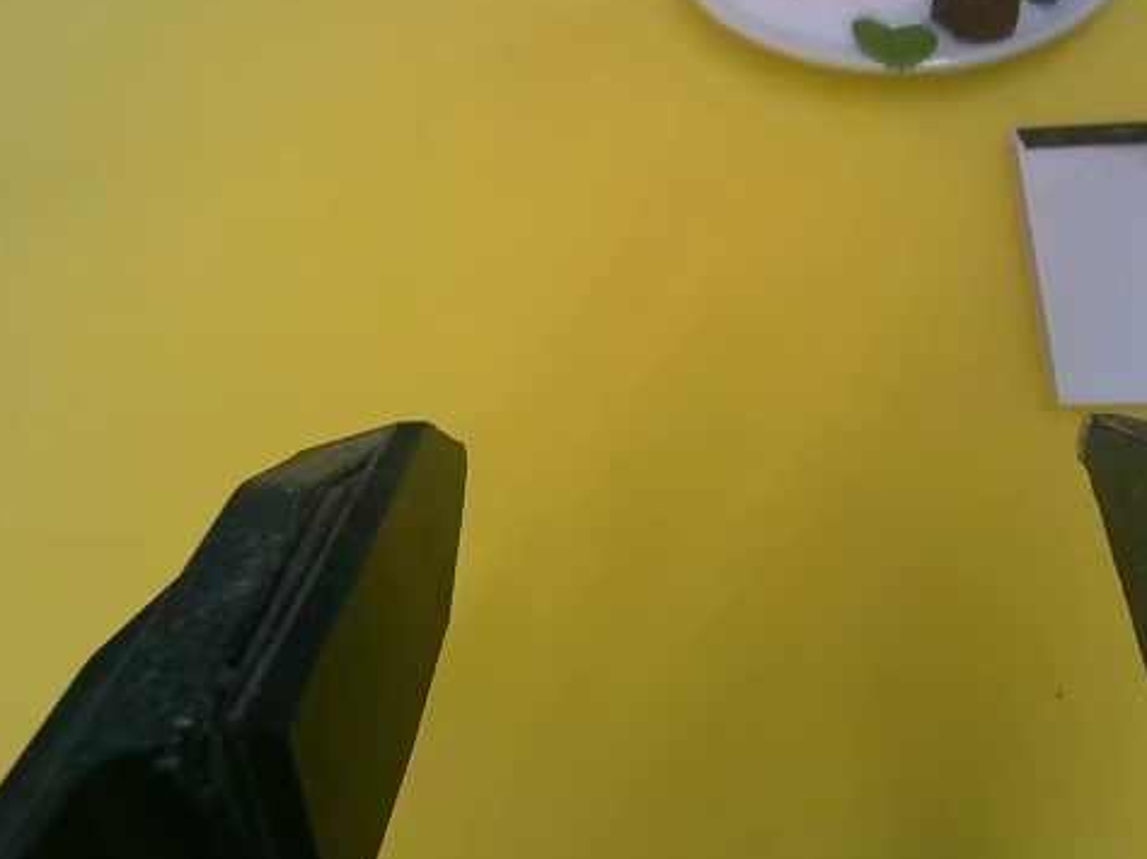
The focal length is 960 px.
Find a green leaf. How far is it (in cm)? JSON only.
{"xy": [898, 47], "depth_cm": 23.0}
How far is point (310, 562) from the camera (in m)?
0.066
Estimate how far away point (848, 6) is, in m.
0.239
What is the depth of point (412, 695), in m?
0.081
